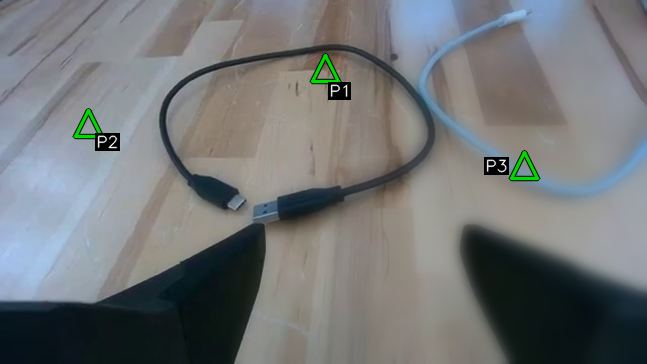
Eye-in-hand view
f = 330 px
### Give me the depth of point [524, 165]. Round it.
Around 0.17 m.

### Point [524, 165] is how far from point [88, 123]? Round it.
I get 0.28 m.

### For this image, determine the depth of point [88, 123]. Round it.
0.23 m, roughly.

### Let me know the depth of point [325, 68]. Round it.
0.24 m, roughly.

